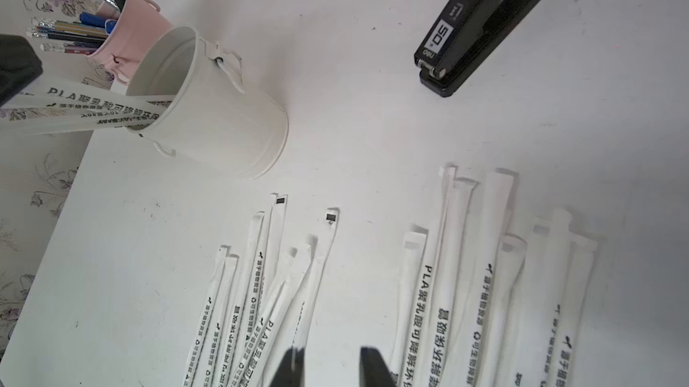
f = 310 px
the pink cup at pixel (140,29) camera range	14.5 inches.
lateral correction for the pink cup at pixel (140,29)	Left: 8.7 inches.
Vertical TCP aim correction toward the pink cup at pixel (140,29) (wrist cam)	Up.
